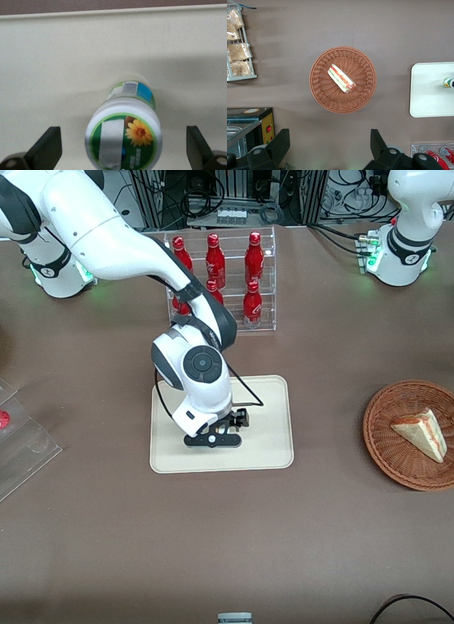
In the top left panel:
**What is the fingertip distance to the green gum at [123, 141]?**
12 mm

